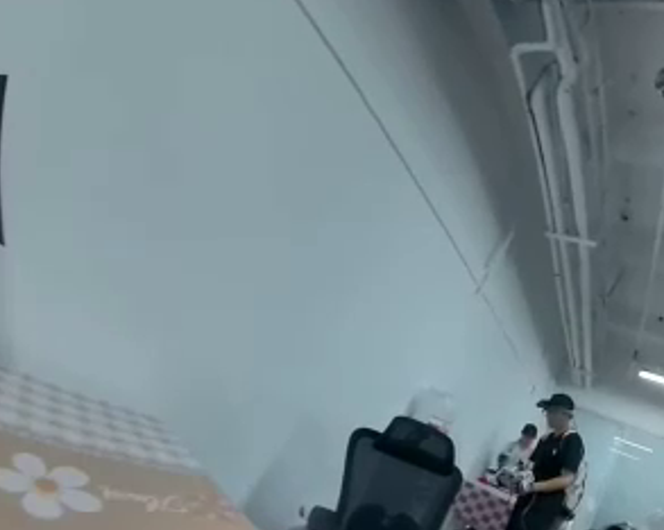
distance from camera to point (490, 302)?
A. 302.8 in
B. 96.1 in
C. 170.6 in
B.
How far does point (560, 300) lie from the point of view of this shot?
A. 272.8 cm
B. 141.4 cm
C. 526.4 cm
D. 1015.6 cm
A.
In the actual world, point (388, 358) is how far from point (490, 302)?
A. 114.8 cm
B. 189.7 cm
A.
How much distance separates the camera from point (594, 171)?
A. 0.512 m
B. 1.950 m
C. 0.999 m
B.
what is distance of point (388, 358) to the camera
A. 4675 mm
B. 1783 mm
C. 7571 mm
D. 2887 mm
B.
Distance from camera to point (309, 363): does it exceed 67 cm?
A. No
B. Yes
B.
